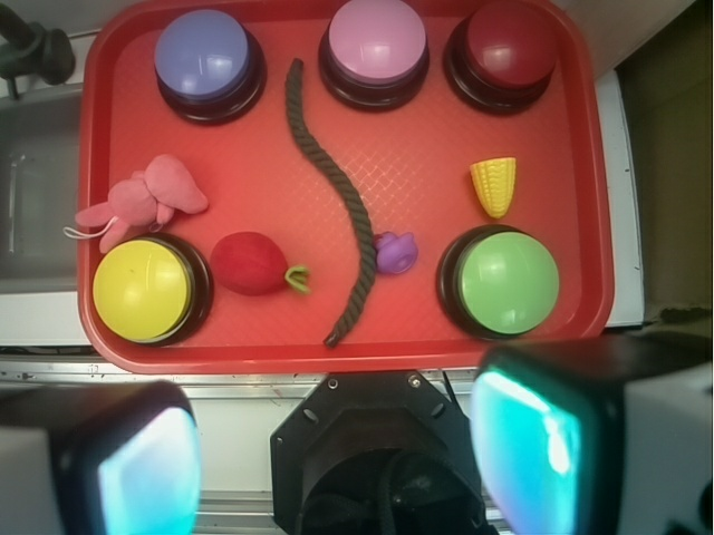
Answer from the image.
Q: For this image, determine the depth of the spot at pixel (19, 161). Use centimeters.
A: I'd say 29.2 centimeters.
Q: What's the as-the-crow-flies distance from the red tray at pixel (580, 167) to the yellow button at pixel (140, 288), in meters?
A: Just about 0.347 meters.
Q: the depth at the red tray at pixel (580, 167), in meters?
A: Its depth is about 0.287 meters.
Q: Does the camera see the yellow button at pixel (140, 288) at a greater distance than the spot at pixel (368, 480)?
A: Yes
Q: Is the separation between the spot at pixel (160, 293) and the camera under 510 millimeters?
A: Yes
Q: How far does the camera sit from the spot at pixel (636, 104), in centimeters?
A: 29.3 centimeters, roughly.
